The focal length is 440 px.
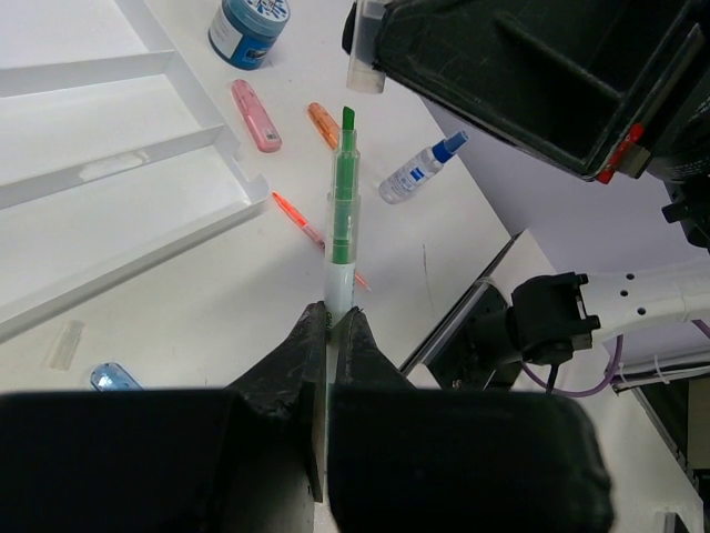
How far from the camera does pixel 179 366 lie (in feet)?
1.070

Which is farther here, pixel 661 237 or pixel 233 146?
pixel 661 237

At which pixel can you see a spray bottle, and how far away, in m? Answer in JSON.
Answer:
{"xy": [413, 179], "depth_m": 0.517}

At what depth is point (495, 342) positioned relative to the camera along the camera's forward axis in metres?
0.503

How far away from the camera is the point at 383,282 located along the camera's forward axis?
495 millimetres

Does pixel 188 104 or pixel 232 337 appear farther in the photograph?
pixel 188 104

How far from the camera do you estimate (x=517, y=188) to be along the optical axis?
72.5cm

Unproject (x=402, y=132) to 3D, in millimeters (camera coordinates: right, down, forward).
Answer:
(69, -200, 633)

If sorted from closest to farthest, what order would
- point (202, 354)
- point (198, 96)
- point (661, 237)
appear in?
point (202, 354) → point (198, 96) → point (661, 237)

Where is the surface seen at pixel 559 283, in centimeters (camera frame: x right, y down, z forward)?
(20.9, 1.4, 44.3)

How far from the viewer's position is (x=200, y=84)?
1.286 feet

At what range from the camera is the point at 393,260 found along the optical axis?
51.9 cm

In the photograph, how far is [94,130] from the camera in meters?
0.351

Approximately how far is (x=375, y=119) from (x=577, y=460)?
618 mm

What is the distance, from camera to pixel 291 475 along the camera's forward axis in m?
0.061

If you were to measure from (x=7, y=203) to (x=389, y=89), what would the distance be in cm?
52.0

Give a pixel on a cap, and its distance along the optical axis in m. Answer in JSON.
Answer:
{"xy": [66, 343], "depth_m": 0.287}

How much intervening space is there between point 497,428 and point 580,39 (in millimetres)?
138

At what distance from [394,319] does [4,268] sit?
0.345 metres
